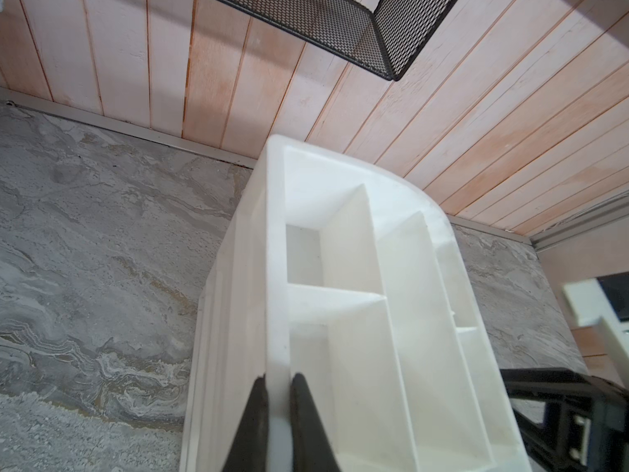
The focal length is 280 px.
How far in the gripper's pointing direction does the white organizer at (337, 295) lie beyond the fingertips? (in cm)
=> Still 5.5 centimeters.
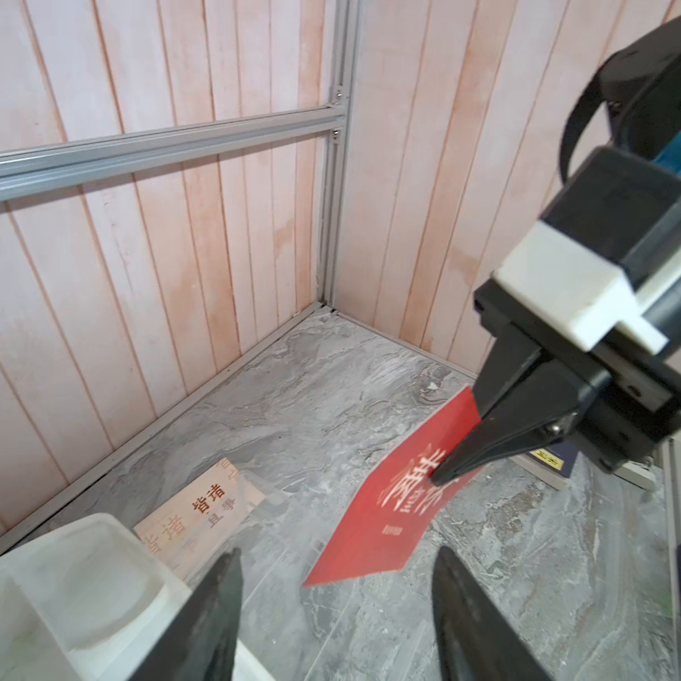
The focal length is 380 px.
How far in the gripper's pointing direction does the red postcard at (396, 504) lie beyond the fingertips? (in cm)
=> Still 7.8 centimeters.
